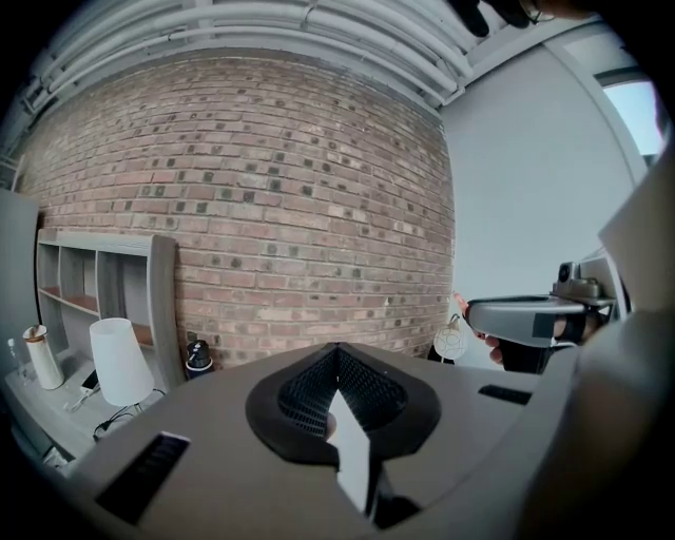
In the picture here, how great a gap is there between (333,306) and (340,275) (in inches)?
4.86

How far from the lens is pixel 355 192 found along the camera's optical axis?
2.059 feet

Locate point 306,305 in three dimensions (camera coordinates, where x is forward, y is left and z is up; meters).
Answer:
(0.577, 0.109, -0.142)

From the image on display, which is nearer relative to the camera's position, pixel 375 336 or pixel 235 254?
pixel 235 254

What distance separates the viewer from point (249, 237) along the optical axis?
50.0cm

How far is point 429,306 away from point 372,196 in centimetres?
67.0

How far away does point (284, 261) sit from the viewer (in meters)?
0.544

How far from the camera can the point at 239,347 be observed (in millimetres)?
496

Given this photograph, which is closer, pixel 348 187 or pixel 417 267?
pixel 348 187

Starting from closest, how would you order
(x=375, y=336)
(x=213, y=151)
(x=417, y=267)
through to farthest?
1. (x=213, y=151)
2. (x=375, y=336)
3. (x=417, y=267)

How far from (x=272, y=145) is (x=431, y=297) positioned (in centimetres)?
106.7

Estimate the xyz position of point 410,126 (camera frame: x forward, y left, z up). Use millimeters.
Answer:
(745, -467, 881)

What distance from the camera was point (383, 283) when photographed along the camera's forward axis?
0.693 meters

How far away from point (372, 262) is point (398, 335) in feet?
1.349

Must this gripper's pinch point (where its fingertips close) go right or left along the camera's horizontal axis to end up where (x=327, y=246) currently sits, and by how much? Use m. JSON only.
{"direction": "left", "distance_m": 0.039}

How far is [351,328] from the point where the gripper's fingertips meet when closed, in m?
0.579

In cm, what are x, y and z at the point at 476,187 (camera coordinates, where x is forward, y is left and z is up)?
(74.3, -87.7, 50.0)

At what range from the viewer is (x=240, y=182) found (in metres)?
0.475

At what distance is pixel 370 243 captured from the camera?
66.1 centimetres

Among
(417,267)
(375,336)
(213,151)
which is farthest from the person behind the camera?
(417,267)

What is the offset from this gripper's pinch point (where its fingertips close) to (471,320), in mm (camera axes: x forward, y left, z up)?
(5, -115, 5)

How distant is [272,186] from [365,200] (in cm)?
37.6

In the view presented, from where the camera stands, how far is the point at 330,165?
584 mm

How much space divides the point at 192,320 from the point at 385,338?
0.810m

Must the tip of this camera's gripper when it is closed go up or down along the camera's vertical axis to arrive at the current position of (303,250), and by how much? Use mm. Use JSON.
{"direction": "up", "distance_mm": 113}

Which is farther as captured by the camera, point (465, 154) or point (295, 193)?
point (465, 154)

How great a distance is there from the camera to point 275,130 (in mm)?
498
